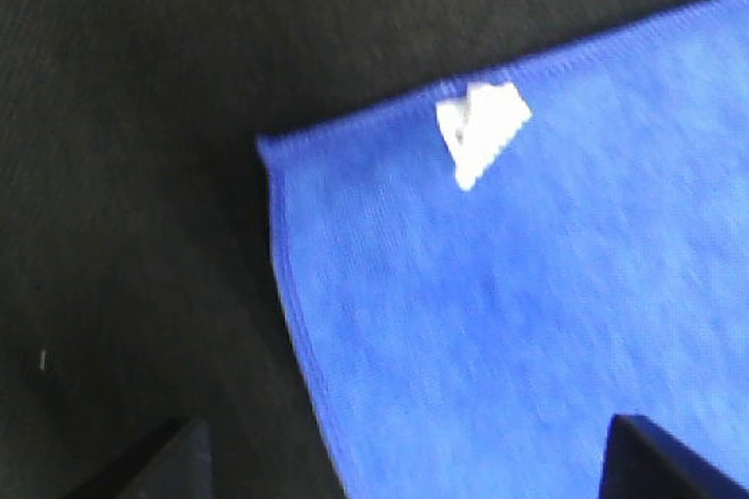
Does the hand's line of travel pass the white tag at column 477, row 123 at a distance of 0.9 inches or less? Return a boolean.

False

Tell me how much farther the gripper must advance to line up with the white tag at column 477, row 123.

0.100 meters.

